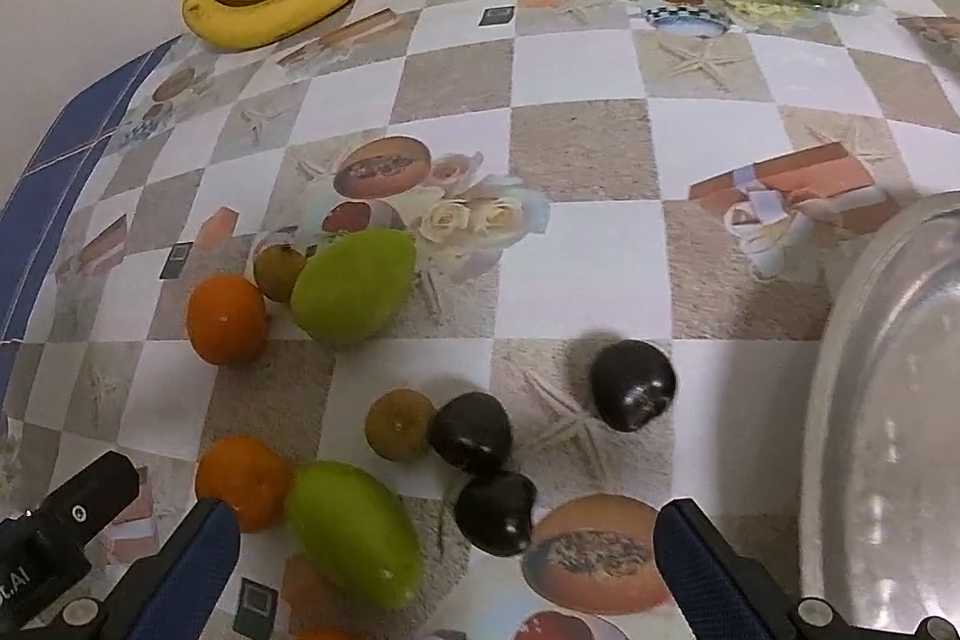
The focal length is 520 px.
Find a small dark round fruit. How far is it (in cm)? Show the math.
Position in the image: (631, 373)
Edges: (617, 342), (647, 424)
Span in pixels = sqrt((647 - 617)^2 + (424 - 342)^2) = 87 px
True span: about 2.7 cm
Depth = focal length * true span / span in pixels = 520 * 2.7 / 87 = 16.1 cm
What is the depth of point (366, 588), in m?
0.150
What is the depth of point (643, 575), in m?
0.148
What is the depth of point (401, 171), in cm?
24.3
